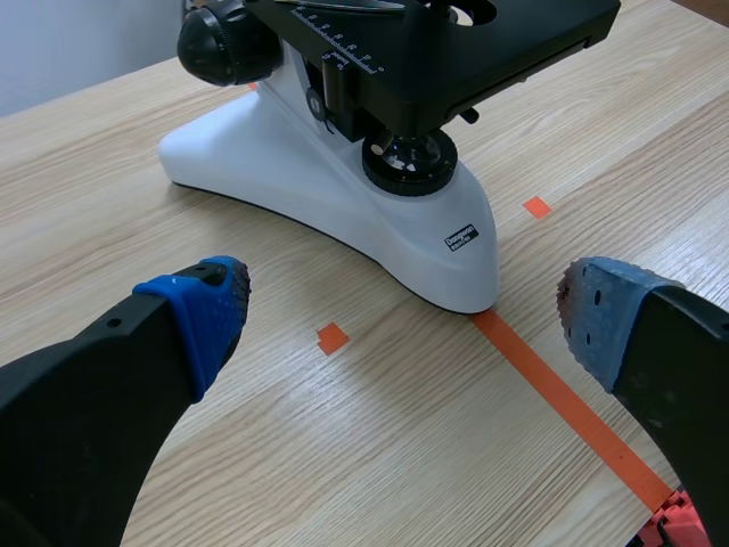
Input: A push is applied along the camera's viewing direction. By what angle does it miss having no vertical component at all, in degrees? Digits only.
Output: 57
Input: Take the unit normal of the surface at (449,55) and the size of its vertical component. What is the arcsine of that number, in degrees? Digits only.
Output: 86
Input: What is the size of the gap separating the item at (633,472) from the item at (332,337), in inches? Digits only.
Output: 3.6
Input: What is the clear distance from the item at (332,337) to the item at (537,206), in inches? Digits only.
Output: 7.8
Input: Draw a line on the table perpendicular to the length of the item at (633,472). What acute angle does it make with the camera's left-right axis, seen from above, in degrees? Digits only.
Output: 39
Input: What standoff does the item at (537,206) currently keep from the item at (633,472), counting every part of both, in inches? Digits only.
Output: 4.3
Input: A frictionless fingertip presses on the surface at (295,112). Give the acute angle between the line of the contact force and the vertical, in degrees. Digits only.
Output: 86
